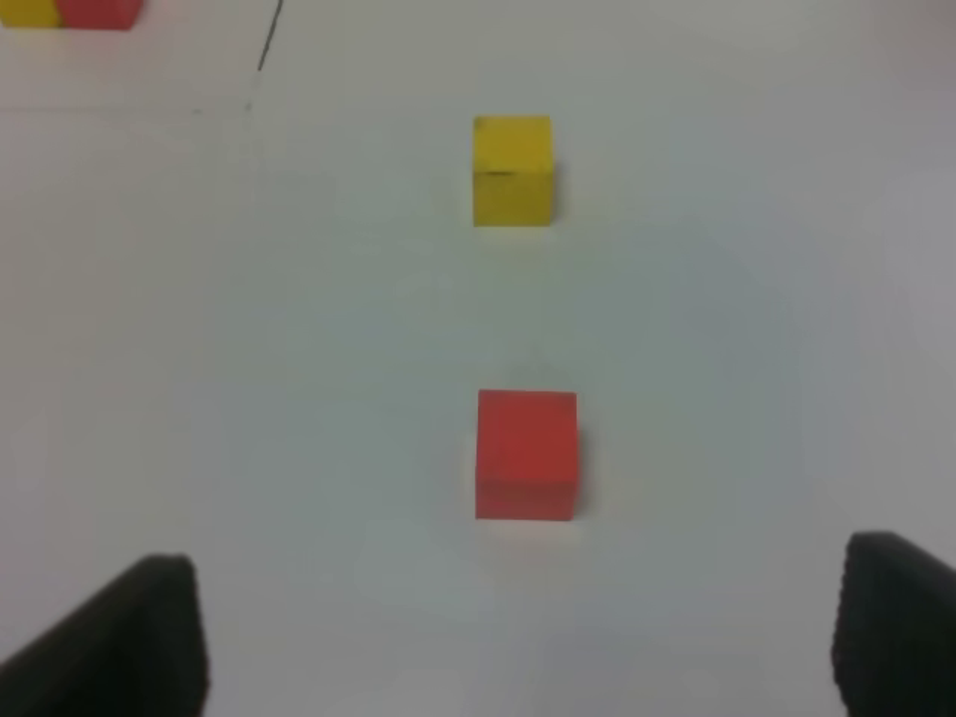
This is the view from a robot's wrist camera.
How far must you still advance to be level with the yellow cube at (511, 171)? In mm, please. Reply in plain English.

The along-axis distance from the fingertips to the yellow cube at (511, 171) works out to 349 mm.

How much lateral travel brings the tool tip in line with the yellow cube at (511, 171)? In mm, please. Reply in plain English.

The horizontal offset in the image from the tool tip to the yellow cube at (511, 171) is 23 mm right.

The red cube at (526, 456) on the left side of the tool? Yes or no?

No

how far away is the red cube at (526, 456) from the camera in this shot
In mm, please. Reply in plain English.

The red cube at (526, 456) lies at roughly 356 mm from the camera.

